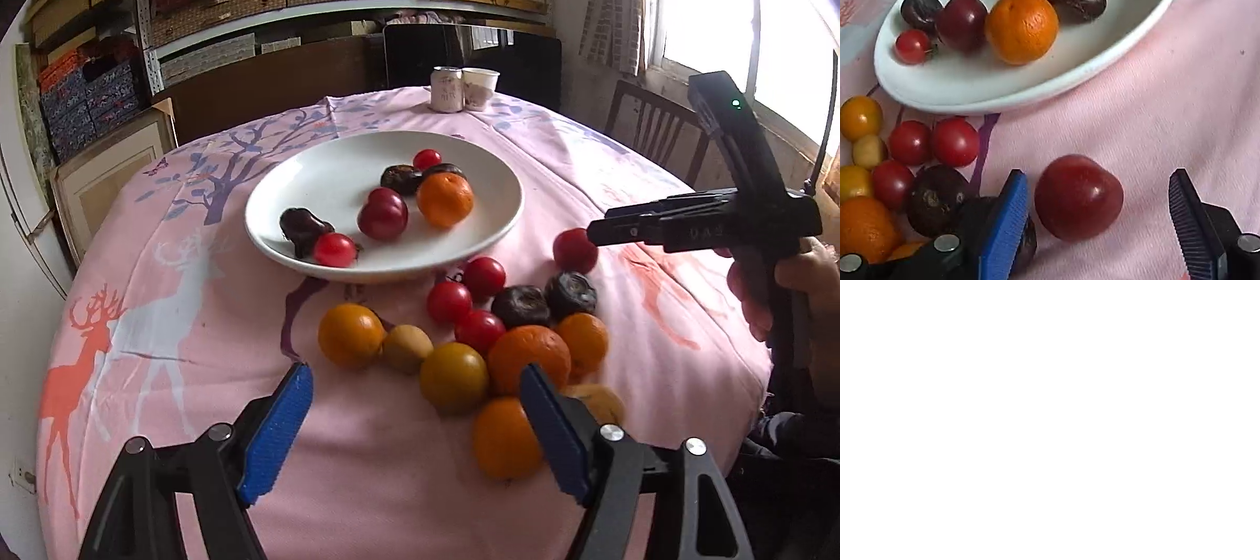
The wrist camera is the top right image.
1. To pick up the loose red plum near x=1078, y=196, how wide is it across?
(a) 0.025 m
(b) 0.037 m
(b) 0.037 m
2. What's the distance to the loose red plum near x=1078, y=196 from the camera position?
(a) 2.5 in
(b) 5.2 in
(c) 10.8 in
(b) 5.2 in
